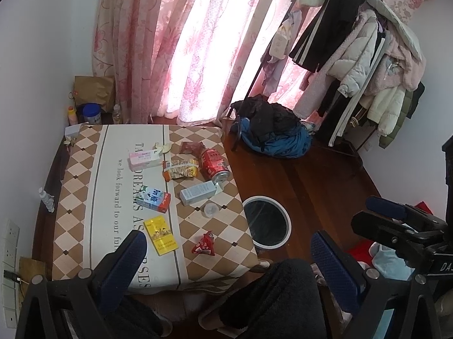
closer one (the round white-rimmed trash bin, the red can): The red can
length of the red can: 113mm
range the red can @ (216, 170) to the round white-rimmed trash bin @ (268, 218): 455mm
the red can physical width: 72mm
